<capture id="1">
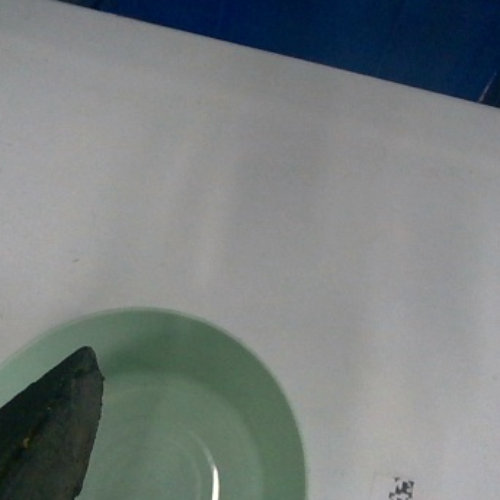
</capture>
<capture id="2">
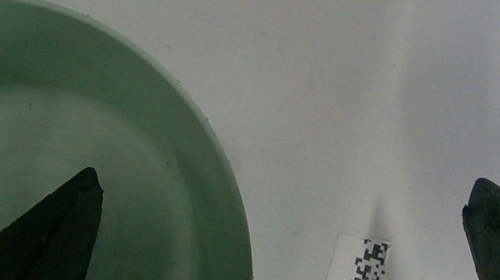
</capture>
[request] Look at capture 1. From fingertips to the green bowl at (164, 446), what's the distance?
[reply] 0.163 metres
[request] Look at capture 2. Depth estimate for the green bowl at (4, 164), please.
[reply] 0.127 metres
